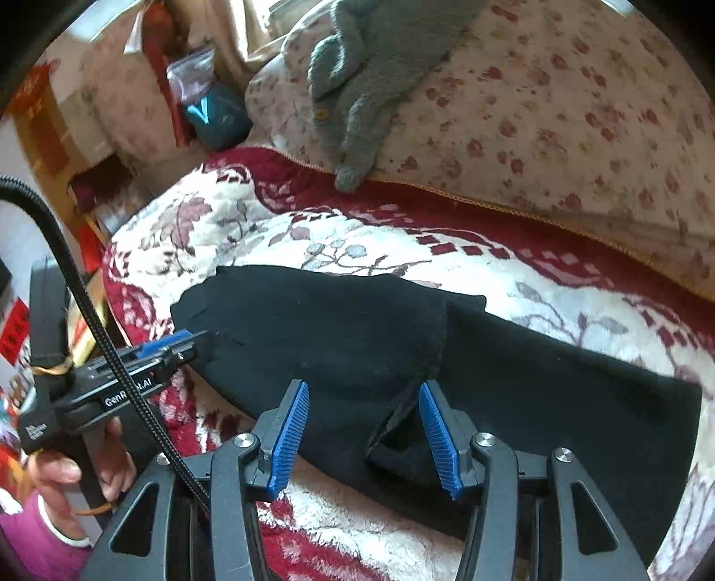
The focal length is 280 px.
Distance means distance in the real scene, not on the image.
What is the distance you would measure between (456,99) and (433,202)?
181 mm

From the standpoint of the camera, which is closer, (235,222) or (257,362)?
(257,362)

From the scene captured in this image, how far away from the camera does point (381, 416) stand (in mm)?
155

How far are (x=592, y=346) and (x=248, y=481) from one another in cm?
23.7

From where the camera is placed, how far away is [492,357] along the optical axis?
0.458 feet

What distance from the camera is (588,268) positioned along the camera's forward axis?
8.74 inches

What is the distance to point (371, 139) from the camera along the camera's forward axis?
397 mm

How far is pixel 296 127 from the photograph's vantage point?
524 mm

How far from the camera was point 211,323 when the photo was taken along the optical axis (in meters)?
0.24

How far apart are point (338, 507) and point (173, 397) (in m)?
0.21

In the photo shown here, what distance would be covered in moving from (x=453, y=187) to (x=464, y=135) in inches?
3.43

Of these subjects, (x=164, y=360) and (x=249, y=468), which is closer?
(x=249, y=468)

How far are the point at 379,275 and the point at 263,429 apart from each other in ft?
0.52

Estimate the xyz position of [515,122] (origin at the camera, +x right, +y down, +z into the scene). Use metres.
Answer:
(0.216, -0.272, 0.266)

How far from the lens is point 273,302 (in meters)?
0.24

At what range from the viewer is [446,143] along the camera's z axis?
0.34 m

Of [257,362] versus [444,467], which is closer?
[444,467]

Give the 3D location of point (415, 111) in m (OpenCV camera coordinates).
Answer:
(0.091, -0.339, 0.354)

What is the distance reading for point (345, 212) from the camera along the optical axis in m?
0.42

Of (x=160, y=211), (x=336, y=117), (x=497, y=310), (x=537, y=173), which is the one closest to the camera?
(x=497, y=310)

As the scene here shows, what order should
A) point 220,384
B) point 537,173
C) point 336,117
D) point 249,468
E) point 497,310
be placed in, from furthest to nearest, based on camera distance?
point 336,117
point 537,173
point 497,310
point 220,384
point 249,468

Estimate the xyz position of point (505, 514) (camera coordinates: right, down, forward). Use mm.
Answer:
(33, 45, 44)

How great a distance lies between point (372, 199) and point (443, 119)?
0.596ft
